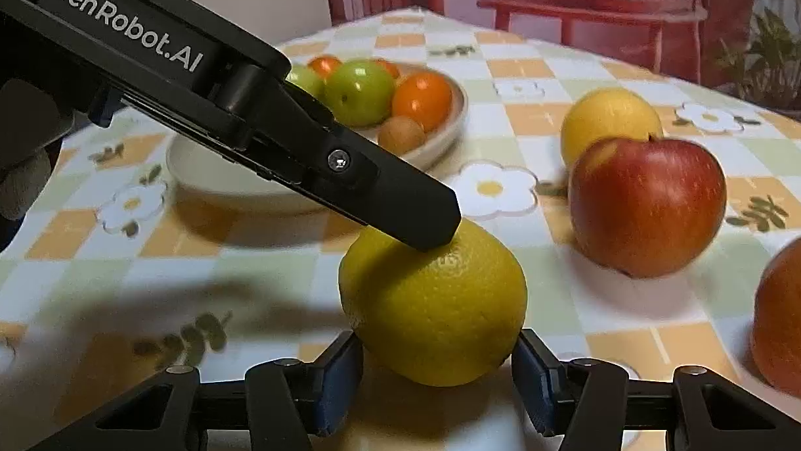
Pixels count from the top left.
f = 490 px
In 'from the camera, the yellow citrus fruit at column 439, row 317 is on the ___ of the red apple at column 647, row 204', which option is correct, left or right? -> Left.
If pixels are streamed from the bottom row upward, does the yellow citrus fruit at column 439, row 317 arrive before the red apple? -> Yes.
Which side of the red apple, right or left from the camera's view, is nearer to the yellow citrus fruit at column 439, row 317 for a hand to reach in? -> Left.
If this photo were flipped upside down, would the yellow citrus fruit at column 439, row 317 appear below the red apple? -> No.
